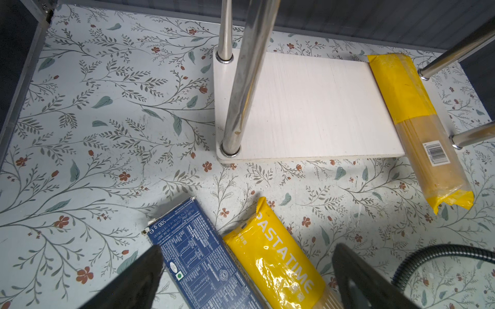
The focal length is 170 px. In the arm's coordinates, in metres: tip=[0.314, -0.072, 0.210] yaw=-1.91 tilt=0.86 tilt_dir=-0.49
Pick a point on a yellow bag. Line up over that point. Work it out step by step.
Yellow bag: pixel (284, 275)
Where the gripper would land: (224, 238)
Offset right in the picture ~ 0.087 m
Offset up in the picture ~ -0.047 m
Picture right, in the arm's axes = (cos(yaw), sin(yaw)) = (cos(-1.91), sin(-1.91)) = (-0.333, -0.943)
Picture up, in the arm's axes = (-sin(yaw), cos(yaw)) = (0.943, -0.333)
Move = offset right * picture right + offset up * picture up = 0.087 * (-0.333, -0.943) + (-0.047) * (0.943, -0.333) = (-0.073, -0.066) m
Goal = tip + move = (0.314, -0.072) + (-0.073, -0.066) = (0.241, -0.138) m
Length of the move = sqrt((-0.073)**2 + (-0.066)**2) = 0.098 m
Lined up before moving (within 0.02 m)? 0.098 >= 0.02, so no
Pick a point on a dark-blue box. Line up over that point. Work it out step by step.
Dark-blue box: pixel (212, 283)
Where the gripper would land: (224, 238)
Offset right in the picture ~ -0.015 m
Offset up in the picture ~ -0.050 m
Picture right, in the arm's axes = (cos(yaw), sin(yaw)) = (cos(-1.91), sin(-1.91)) = (-0.333, -0.943)
Picture up, in the arm's axes = (-sin(yaw), cos(yaw)) = (0.943, -0.333)
Move = offset right * picture right + offset up * picture up = -0.015 * (-0.333, -0.943) + (-0.050) * (0.943, -0.333) = (-0.042, 0.031) m
Goal = tip + move = (0.314, -0.072) + (-0.042, 0.031) = (0.272, -0.041) m
Length of the move = sqrt((-0.042)**2 + 0.031**2) = 0.052 m
Lined up before moving (within 0.02 m)? 0.052 >= 0.02, so no
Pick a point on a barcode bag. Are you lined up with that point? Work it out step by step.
Barcode bag: pixel (430, 152)
Where the gripper would land: (224, 238)
Offset right in the picture ~ 0.335 m
Offset up in the picture ~ 0.121 m
Picture right, in the arm's axes = (cos(yaw), sin(yaw)) = (cos(-1.91), sin(-1.91)) = (-0.333, -0.943)
Picture up, in the arm's axes = (-sin(yaw), cos(yaw)) = (0.943, -0.333)
Move = offset right * picture right + offset up * picture up = 0.335 * (-0.333, -0.943) + 0.121 * (0.943, -0.333) = (0.003, -0.356) m
Goal = tip + move = (0.314, -0.072) + (0.003, -0.356) = (0.317, -0.428) m
Length of the move = sqrt(0.003**2 + (-0.356)**2) = 0.356 m
Lined up (within 0.02 m)? 0.356 >= 0.02, so no
